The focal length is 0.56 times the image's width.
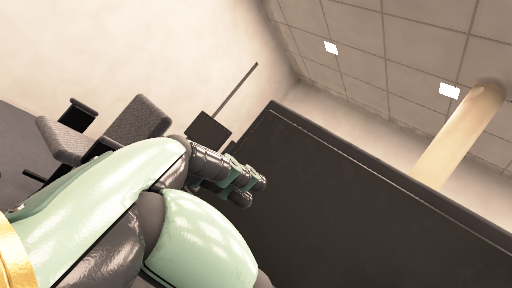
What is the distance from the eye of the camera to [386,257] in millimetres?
472

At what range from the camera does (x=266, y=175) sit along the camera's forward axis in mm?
623

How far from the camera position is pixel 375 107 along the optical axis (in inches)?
209.90

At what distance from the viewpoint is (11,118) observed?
2949 mm

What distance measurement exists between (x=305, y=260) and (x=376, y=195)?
0.560 feet

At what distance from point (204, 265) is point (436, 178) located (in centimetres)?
336.2

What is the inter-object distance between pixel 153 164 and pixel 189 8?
454.8 centimetres

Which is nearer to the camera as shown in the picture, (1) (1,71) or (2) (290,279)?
(2) (290,279)

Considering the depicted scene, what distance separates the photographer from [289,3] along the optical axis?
4.38 meters

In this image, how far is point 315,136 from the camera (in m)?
0.62

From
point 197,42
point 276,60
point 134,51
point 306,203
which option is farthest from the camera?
point 276,60

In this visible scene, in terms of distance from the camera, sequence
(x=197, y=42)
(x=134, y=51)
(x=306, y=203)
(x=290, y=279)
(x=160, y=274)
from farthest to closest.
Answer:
(x=197, y=42) > (x=134, y=51) > (x=306, y=203) > (x=290, y=279) > (x=160, y=274)

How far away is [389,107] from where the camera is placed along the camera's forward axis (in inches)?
196.13

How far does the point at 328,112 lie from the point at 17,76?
4975 mm

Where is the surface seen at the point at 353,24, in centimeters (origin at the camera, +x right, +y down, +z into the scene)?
(126.4, -155.0, 379.1)

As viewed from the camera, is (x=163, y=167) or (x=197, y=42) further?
(x=197, y=42)

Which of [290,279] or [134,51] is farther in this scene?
[134,51]

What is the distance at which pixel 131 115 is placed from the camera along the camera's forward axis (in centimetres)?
213.4

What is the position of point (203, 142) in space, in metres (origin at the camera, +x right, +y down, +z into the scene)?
(-0.561, -0.016, 3.123)

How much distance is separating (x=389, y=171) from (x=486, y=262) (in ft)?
0.61

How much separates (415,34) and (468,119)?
3.506 ft

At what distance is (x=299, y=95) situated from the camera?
649.0 centimetres

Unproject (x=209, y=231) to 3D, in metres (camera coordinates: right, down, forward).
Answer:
(-0.012, 0.023, 0.077)
